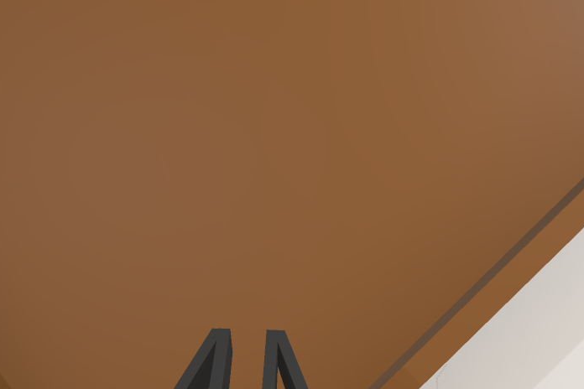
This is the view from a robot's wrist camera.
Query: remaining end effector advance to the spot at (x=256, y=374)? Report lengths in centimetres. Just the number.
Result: 3.7
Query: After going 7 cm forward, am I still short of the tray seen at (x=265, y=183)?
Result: yes
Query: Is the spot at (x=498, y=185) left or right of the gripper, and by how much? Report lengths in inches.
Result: right by 3.0
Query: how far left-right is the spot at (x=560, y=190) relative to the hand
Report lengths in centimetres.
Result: right by 9.7
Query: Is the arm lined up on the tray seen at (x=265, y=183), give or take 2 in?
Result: yes
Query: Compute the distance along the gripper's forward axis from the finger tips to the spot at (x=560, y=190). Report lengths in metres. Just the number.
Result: 0.078
